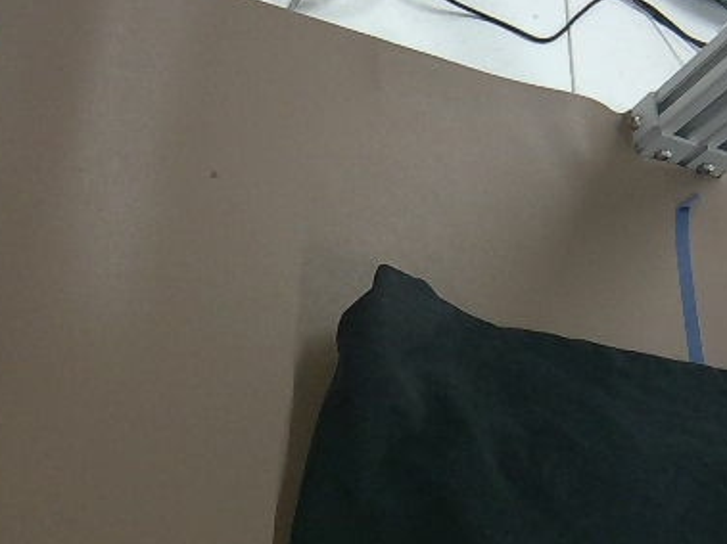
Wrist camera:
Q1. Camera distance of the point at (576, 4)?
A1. 75.9 cm

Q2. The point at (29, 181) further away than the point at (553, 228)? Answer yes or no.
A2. no

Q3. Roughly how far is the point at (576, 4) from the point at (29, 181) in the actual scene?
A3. 52.7 cm

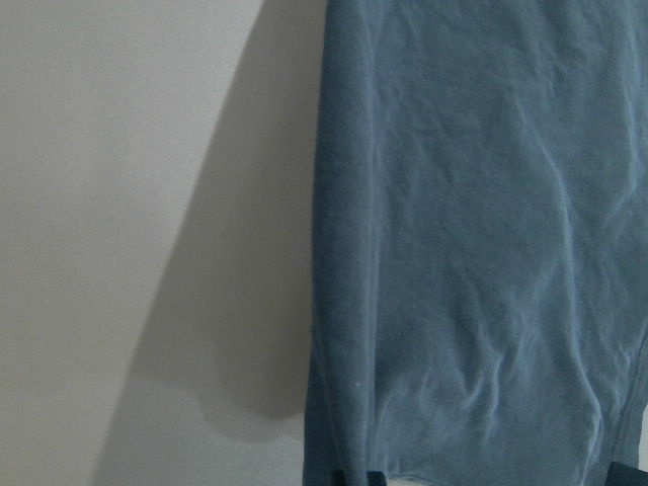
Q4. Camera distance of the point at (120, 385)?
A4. 17.9 cm

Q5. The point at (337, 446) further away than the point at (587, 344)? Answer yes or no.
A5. no

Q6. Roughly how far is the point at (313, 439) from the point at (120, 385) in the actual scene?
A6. 7.8 cm

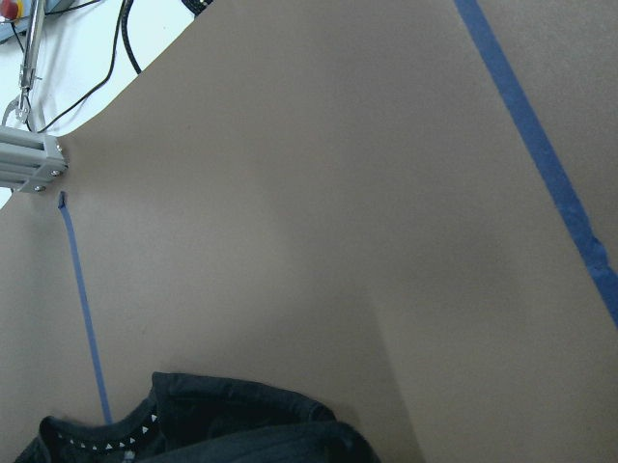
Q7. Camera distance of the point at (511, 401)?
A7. 22.0 cm

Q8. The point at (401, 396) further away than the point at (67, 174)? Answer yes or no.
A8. no

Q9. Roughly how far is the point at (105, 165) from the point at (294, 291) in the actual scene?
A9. 24.2 cm

